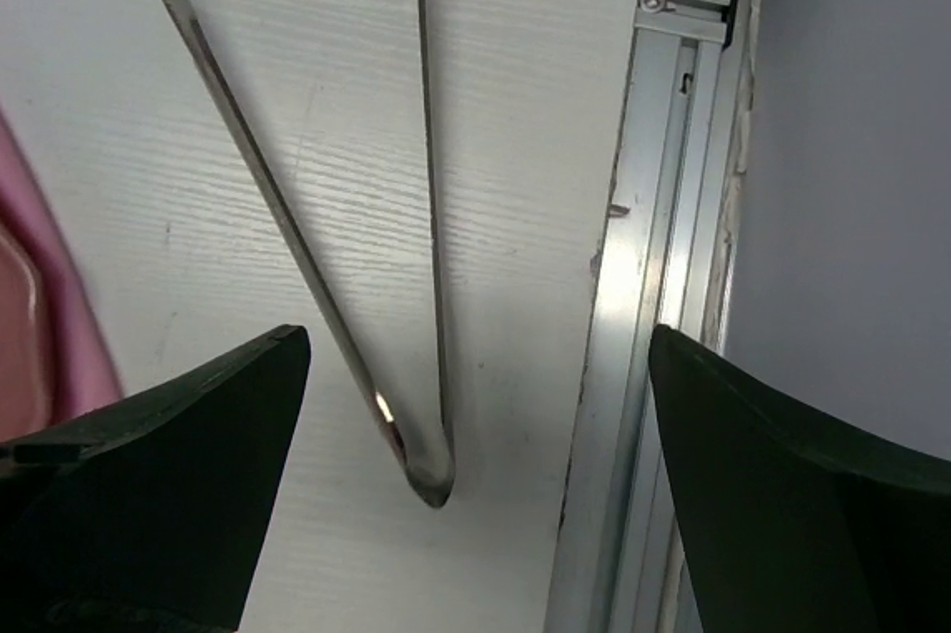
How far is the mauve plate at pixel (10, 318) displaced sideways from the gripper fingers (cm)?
left 18.0 cm

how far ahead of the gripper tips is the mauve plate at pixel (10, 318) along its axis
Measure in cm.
5.6 cm

